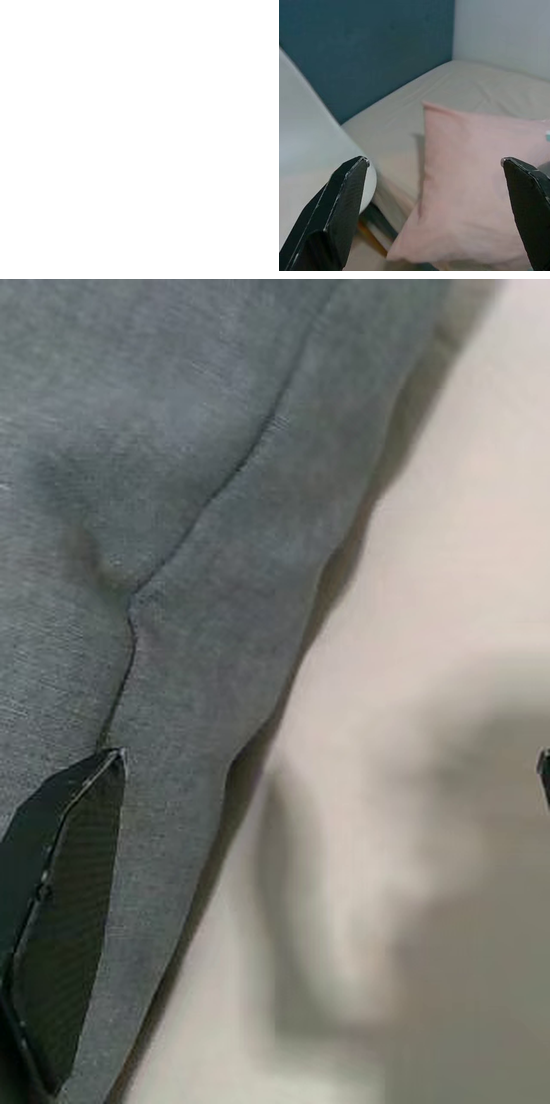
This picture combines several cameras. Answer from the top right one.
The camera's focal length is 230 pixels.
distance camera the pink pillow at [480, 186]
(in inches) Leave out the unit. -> 17.1
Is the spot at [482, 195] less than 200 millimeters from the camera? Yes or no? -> no
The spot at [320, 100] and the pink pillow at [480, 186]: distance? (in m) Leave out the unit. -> 0.573
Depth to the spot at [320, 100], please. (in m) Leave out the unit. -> 0.751
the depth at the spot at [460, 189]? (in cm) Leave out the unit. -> 44.1
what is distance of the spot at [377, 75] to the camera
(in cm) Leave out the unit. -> 90.9
